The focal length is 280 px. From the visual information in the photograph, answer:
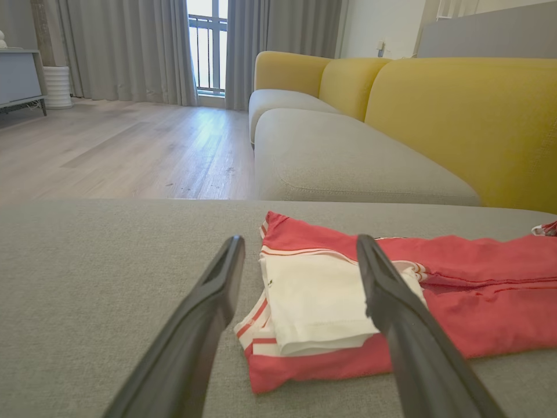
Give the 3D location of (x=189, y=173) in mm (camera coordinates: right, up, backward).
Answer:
(-469, 185, -1548)

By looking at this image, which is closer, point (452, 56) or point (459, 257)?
point (459, 257)

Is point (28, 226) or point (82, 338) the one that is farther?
point (28, 226)

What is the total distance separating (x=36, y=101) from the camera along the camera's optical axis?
2486 mm

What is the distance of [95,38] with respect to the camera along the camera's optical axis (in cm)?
312.0

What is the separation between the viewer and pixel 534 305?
24.0 centimetres

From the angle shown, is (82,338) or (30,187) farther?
(30,187)

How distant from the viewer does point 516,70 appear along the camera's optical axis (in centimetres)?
69.6

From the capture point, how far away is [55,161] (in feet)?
5.042

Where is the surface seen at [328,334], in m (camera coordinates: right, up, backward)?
(0.033, -0.084, -0.184)

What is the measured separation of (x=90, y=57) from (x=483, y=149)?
3848 millimetres

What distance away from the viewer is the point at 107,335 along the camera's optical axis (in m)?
0.210

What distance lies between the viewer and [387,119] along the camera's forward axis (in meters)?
1.348

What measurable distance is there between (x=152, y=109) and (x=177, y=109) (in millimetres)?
252

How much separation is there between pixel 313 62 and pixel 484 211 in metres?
2.452

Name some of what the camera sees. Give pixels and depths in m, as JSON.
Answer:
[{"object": "garment", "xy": [496, 307], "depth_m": 0.233}]

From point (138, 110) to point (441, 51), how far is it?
272.6cm

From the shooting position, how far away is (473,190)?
0.715 meters
